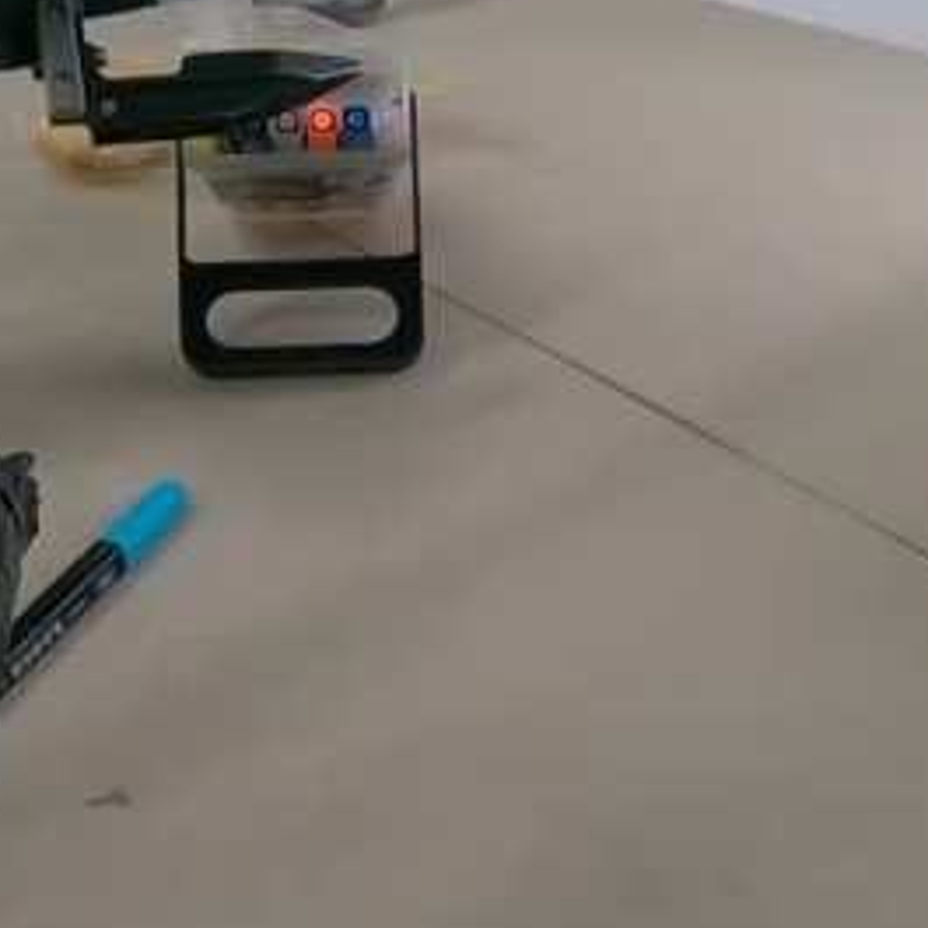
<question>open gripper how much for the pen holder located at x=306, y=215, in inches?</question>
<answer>3.0 inches</answer>
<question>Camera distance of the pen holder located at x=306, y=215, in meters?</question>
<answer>0.433 meters</answer>
